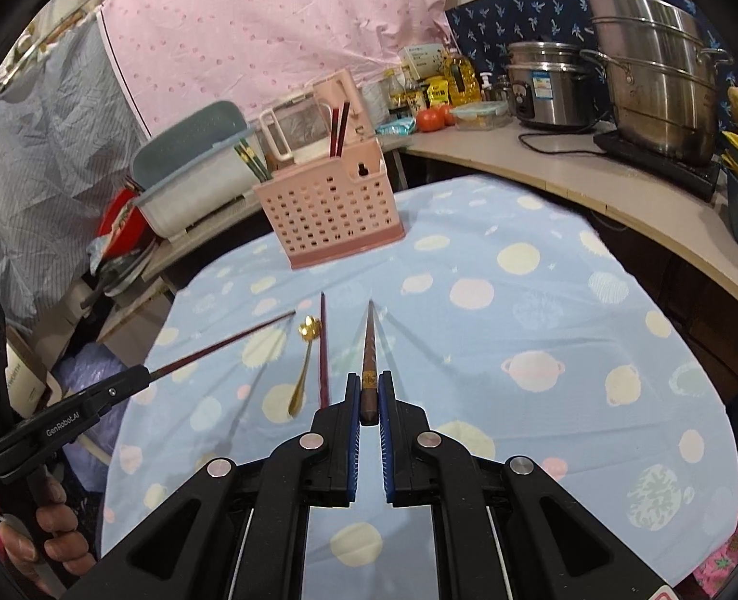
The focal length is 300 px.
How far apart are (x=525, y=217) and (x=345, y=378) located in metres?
0.329

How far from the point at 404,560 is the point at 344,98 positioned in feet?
3.269

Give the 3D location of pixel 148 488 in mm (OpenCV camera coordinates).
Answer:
(-243, 203, 209)

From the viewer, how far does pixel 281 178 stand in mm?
364

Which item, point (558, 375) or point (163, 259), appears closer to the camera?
point (558, 375)

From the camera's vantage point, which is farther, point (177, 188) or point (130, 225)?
point (130, 225)

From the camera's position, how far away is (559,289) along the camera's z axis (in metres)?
0.257

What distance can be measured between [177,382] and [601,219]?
2.108ft

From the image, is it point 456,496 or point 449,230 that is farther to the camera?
point 449,230

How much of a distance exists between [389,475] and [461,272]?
0.937 feet

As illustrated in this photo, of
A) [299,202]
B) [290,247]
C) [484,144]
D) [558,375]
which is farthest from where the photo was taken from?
[484,144]

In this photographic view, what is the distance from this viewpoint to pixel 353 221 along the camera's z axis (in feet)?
1.336

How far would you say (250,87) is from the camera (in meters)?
0.767

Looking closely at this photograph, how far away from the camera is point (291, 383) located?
27.9 cm

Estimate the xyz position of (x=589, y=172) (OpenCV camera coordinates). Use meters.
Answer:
(0.379, -0.224, 0.374)

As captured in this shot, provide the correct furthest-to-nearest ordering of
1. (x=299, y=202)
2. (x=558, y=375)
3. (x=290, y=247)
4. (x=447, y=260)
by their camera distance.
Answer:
(x=290, y=247) → (x=299, y=202) → (x=447, y=260) → (x=558, y=375)

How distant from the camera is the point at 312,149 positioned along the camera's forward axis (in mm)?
763

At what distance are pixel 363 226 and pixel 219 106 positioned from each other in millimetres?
699

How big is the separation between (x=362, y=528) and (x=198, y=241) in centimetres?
69.6

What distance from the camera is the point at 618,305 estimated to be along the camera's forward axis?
8.51 inches

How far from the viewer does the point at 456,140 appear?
0.667 metres

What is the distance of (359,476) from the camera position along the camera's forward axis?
0.613ft

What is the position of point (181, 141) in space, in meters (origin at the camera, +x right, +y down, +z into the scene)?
(-0.594, -0.509, 0.715)
